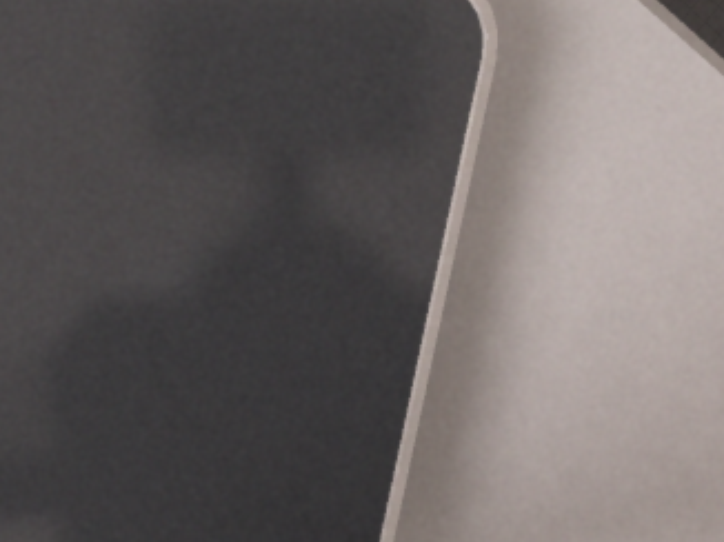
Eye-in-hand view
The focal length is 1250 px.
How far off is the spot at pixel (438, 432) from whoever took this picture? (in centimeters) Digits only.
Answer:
17
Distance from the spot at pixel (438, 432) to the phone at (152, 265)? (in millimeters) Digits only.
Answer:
44
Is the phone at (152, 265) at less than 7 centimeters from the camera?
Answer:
no
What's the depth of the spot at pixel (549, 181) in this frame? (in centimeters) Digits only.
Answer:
16
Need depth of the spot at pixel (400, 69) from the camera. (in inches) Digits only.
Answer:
6
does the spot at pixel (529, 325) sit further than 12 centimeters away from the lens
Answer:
yes
